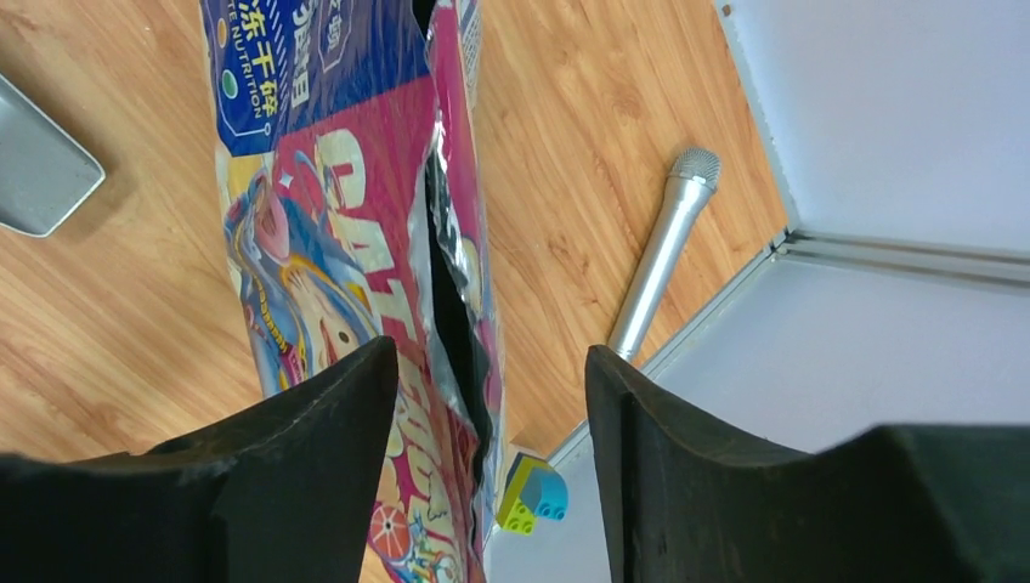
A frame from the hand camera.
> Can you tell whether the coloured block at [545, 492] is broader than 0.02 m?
Yes.
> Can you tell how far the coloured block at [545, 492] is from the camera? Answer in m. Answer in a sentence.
Judging by eye, the coloured block at [545, 492] is 0.445 m from the camera.
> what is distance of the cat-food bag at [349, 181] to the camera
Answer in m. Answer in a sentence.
In this image, the depth of the cat-food bag at [349, 181] is roughly 0.152 m.
